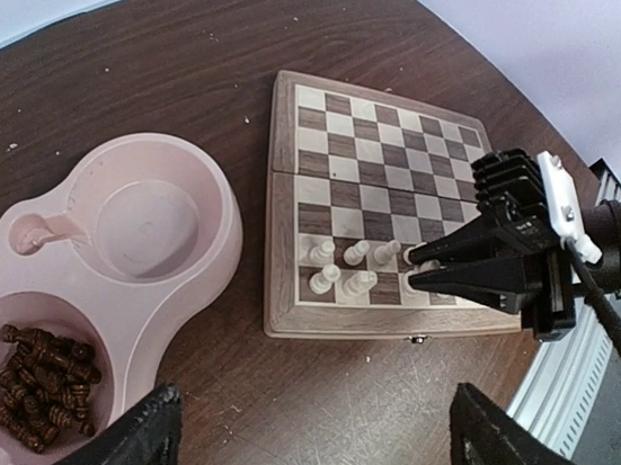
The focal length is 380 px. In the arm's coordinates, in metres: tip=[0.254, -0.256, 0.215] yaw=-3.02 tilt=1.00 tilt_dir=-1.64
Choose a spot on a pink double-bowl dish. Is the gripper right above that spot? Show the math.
Pink double-bowl dish: at (136, 198)
Where the gripper would land: (240, 411)
Gap right in the picture ~ -0.108 m
Gap up in the picture ~ 0.161 m
Picture right, in the arm's axes = (cos(yaw), sin(yaw)) = (cos(-3.02), sin(-3.02)) = (-0.993, -0.121)
Picture up, in the arm's axes = (-sin(yaw), cos(yaw)) = (0.121, -0.993)
Move = gap right * picture right + gap up * picture up = -0.108 * (-0.993, -0.121) + 0.161 * (0.121, -0.993) = (0.127, -0.147) m
Target = tip + move = (0.254, -0.256) + (0.127, -0.147) = (0.381, -0.403) m
Distance to move = sqrt(0.127**2 + (-0.147)**2) = 0.194 m
Lined up (within 0.02 m)? 0.194 >= 0.02, so no
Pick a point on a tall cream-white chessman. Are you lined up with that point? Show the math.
Tall cream-white chessman: at (321, 280)
Where the gripper would land: (240, 411)
Gap right in the picture ~ 0.053 m
Gap up in the picture ~ 0.104 m
Picture right, in the arm's axes = (cos(yaw), sin(yaw)) = (cos(-3.02), sin(-3.02)) = (-0.993, -0.121)
Picture up, in the arm's axes = (-sin(yaw), cos(yaw)) = (0.121, -0.993)
Move = gap right * picture right + gap up * picture up = 0.053 * (-0.993, -0.121) + 0.104 * (0.121, -0.993) = (-0.040, -0.110) m
Target = tip + move = (0.254, -0.256) + (-0.040, -0.110) = (0.214, -0.366) m
Distance to move = sqrt((-0.040)**2 + (-0.110)**2) = 0.117 m
Lined up (within 0.02 m)? 0.117 >= 0.02, so no
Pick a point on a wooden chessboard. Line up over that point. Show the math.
Wooden chessboard: at (369, 164)
Where the gripper would land: (240, 411)
Gap right in the picture ~ 0.104 m
Gap up in the picture ~ 0.234 m
Picture right, in the arm's axes = (cos(yaw), sin(yaw)) = (cos(-3.02), sin(-3.02)) = (-0.993, -0.121)
Picture up, in the arm's axes = (-sin(yaw), cos(yaw)) = (0.121, -0.993)
Move = gap right * picture right + gap up * picture up = 0.104 * (-0.993, -0.121) + 0.234 * (0.121, -0.993) = (-0.075, -0.245) m
Target = tip + move = (0.254, -0.256) + (-0.075, -0.245) = (0.179, -0.501) m
Distance to move = sqrt((-0.075)**2 + (-0.245)**2) = 0.256 m
Lined up before moving (within 0.02 m)? 0.256 >= 0.02, so no
